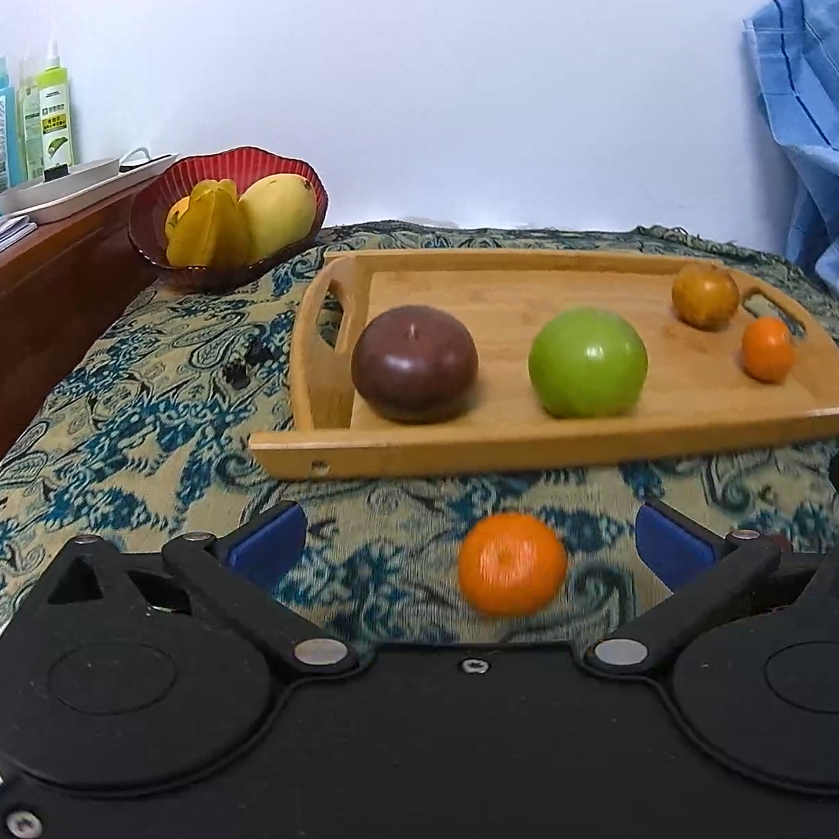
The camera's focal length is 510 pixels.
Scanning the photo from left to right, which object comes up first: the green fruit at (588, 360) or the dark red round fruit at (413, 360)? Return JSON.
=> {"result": "the dark red round fruit"}
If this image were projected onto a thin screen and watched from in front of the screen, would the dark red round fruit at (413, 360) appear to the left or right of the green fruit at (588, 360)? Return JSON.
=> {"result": "left"}
